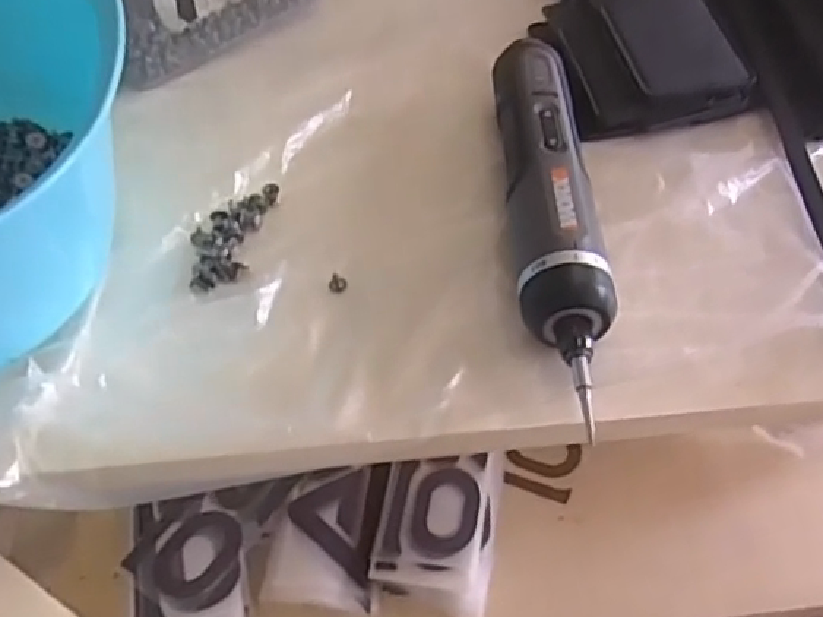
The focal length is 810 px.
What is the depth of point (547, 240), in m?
0.325
